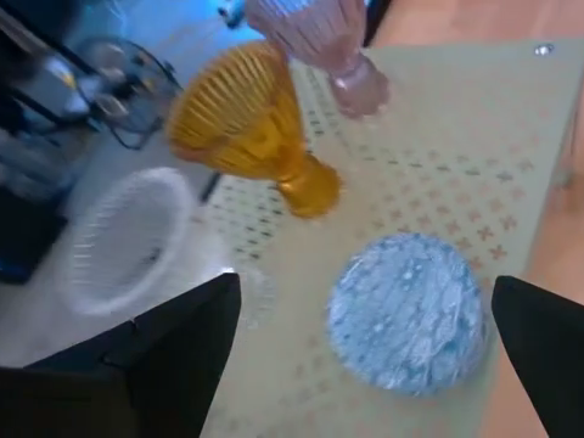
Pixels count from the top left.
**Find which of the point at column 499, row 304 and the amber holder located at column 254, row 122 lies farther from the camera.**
The amber holder located at column 254, row 122.

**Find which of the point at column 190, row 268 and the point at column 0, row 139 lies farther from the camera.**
The point at column 0, row 139.

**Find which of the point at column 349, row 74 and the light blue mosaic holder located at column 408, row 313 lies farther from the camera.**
The point at column 349, row 74.

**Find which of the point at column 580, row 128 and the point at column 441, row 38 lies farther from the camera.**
The point at column 441, row 38.

